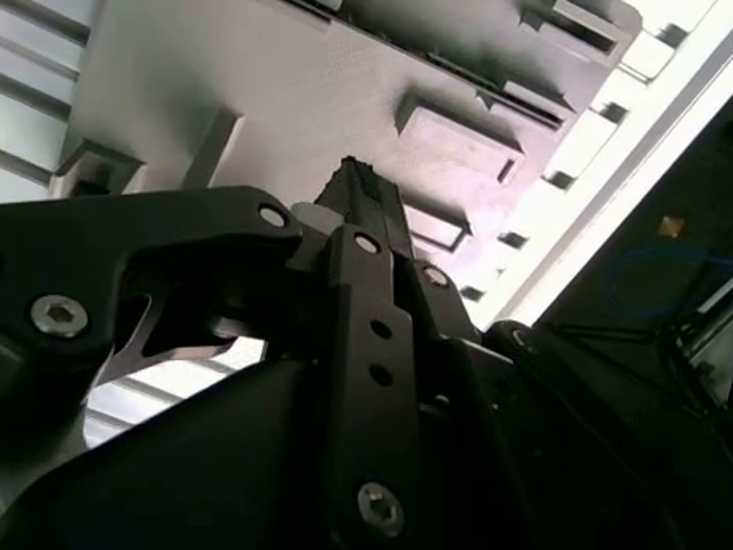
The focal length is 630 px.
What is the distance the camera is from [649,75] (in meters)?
0.29

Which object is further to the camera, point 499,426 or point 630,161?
point 630,161

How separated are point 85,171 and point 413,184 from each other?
6.23 inches

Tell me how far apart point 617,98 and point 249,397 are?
26.9 cm

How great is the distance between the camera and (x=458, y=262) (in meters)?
0.34

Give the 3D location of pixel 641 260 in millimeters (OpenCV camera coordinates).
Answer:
(548, -30, 1309)

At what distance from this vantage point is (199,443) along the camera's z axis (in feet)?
0.24

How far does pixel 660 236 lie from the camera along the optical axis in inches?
50.79

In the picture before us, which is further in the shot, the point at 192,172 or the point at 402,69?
the point at 402,69

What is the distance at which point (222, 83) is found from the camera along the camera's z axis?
27.9cm

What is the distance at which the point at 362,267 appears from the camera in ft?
0.39

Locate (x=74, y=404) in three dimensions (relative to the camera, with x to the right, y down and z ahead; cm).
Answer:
(-3.6, 1.6, 7.5)

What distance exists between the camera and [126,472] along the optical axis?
0.211ft

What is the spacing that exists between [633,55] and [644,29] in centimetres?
1.1

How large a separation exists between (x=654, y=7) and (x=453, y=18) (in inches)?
3.40

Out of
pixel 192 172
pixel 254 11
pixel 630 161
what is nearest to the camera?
pixel 192 172

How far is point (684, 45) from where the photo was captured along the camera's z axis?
0.932 ft

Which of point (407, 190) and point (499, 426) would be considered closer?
point (499, 426)

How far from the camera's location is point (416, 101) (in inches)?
11.11

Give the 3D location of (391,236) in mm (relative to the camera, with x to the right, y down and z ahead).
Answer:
(5, -9, 145)

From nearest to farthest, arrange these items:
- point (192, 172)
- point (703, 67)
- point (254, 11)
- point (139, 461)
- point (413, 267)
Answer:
point (139, 461) → point (413, 267) → point (192, 172) → point (254, 11) → point (703, 67)

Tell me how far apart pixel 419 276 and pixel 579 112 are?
7.77 inches

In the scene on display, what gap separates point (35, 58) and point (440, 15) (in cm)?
18.5
